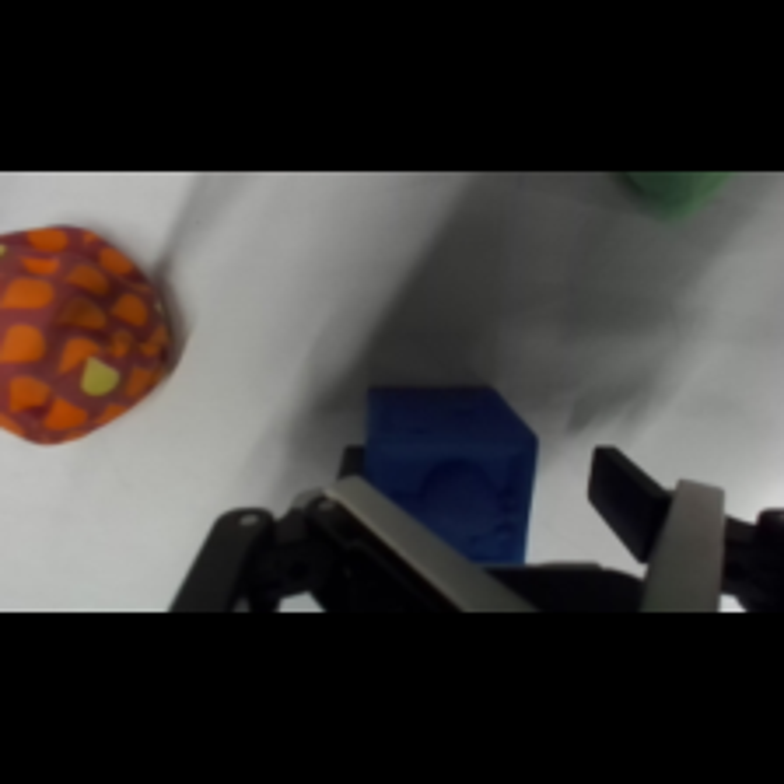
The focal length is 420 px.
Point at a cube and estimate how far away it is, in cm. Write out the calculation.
Pixel: (449, 470)
Opposite edges: (364, 466), (532, 477)
Apparent size = √((532 - 364)² + (477 - 466)²) = 168 px
Actual size ≈ 5.5 cm
Distance = focal length · actual size / apparent size = 420 · 5.5 / 168 = 13.8 cm
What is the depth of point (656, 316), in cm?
17.8
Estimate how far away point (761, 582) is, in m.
0.100
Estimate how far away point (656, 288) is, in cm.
17.5
